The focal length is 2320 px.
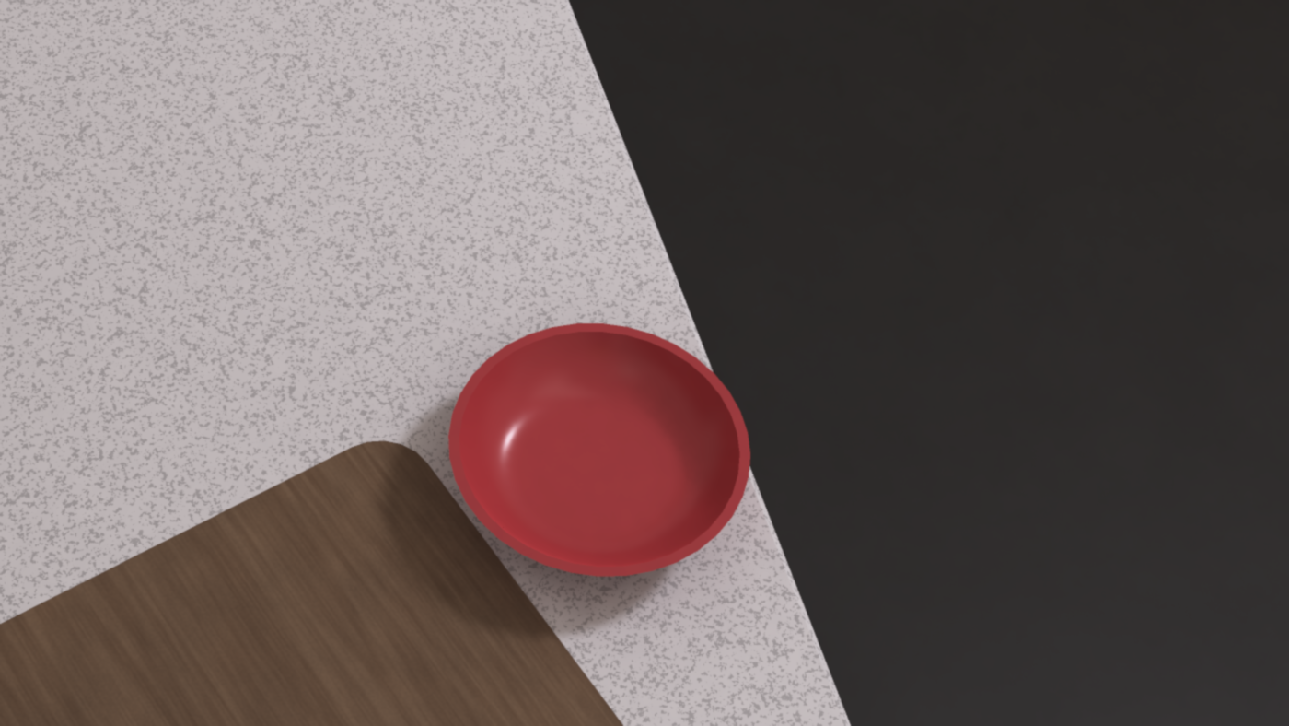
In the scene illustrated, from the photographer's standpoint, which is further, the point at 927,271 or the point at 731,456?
the point at 927,271

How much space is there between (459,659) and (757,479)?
2.766ft

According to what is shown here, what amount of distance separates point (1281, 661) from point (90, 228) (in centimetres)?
94.3

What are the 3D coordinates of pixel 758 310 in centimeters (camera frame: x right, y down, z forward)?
(7.5, -3.5, 153.6)

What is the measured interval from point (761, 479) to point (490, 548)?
82.2 centimetres

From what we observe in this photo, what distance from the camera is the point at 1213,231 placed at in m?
1.62

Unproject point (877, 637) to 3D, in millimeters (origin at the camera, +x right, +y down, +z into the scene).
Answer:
(141, 165, 1401)

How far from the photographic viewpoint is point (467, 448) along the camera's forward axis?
64.5cm

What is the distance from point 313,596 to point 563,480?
7.8cm

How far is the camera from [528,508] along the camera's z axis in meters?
0.65

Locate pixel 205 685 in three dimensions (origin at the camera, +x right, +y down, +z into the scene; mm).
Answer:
(-115, 85, 610)

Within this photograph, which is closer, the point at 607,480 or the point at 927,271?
the point at 607,480

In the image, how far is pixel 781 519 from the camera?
144.2 cm

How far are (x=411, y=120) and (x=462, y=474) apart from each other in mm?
146

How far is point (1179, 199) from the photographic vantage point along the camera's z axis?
1634mm

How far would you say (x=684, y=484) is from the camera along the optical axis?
2.159 ft

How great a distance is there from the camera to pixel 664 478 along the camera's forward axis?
0.66 m

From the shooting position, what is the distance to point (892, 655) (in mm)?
1394

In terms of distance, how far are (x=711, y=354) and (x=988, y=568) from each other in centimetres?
22.8

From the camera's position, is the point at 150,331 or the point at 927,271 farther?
the point at 927,271

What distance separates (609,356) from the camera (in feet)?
2.20
